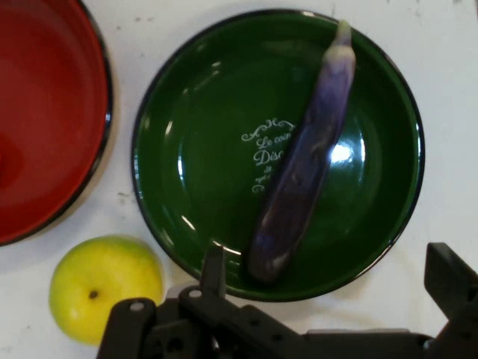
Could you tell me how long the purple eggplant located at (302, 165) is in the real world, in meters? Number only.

0.197

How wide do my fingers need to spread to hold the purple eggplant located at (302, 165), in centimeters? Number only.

3.3

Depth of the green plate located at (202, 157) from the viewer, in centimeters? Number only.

38.3

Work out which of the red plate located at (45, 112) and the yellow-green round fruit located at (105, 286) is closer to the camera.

yellow-green round fruit

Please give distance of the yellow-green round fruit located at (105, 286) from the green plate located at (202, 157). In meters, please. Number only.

0.128

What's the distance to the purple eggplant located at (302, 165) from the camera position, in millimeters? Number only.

338

